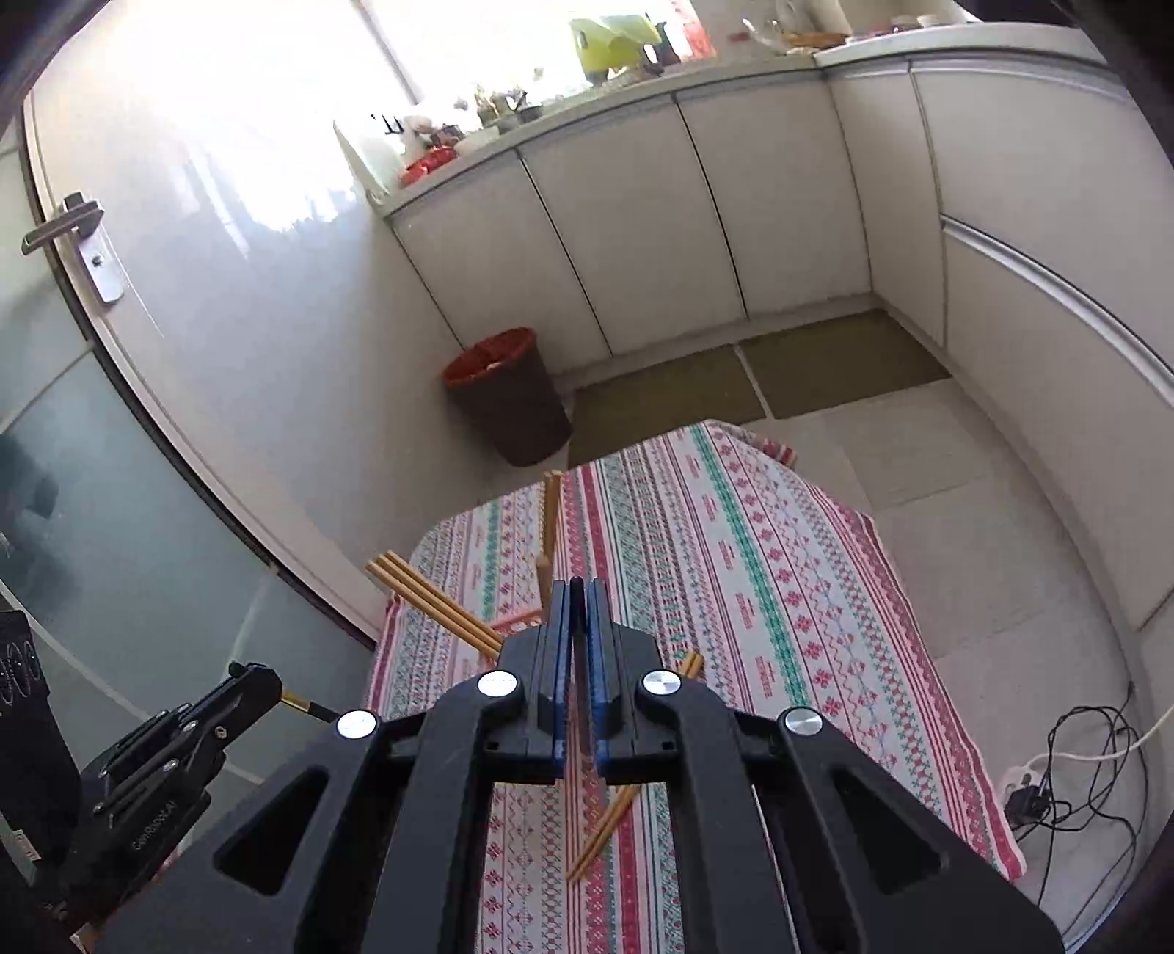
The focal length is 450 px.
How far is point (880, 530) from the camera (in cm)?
65.4
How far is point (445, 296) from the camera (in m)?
1.162
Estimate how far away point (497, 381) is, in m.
1.031
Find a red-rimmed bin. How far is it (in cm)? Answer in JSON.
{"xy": [499, 382], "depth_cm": 103.5}
